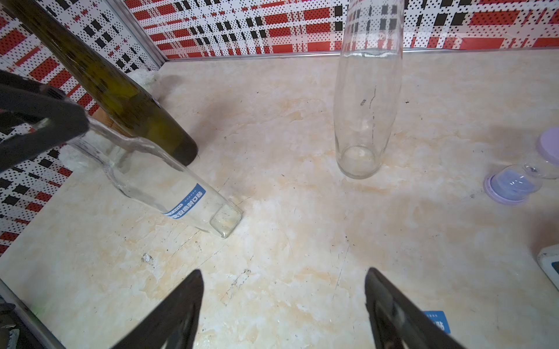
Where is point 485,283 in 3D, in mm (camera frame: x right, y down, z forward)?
(244, 125, 234)

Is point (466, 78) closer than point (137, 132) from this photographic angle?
No

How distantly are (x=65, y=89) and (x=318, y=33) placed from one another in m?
0.76

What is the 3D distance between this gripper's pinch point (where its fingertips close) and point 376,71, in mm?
187

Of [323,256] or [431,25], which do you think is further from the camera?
[431,25]

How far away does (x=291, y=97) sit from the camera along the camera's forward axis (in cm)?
47.2

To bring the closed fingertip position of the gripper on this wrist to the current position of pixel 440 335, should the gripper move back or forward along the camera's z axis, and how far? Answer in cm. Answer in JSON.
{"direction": "back", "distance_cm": 3.2}

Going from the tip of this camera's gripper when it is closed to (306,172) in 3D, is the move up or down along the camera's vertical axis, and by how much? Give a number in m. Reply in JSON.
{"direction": "up", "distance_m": 0.050}

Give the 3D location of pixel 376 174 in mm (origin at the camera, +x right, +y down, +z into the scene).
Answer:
(160, 5, 330)

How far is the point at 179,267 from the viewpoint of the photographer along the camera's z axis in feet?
1.12

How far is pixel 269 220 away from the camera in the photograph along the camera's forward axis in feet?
1.12

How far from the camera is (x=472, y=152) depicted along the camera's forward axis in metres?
0.31

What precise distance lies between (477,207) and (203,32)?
0.81 m

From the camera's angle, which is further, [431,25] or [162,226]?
[431,25]

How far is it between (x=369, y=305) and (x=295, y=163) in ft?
0.98

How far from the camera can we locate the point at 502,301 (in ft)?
0.73

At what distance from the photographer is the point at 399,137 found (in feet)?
1.15

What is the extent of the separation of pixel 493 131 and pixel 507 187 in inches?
4.42

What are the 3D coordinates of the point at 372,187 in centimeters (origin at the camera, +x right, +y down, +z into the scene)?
(15.0, 2.4, 32.3)

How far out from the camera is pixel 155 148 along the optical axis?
21.5 cm

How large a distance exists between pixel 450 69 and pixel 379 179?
27.8cm

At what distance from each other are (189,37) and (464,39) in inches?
30.85

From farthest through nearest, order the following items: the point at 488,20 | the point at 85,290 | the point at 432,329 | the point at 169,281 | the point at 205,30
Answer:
the point at 205,30 → the point at 488,20 → the point at 85,290 → the point at 169,281 → the point at 432,329

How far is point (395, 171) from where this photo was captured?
32.4 cm

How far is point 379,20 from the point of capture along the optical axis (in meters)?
0.16

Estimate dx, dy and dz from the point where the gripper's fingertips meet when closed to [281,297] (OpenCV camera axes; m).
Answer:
(-0.001, 0.118, 0.186)

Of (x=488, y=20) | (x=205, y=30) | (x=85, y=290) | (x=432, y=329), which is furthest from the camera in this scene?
(x=205, y=30)
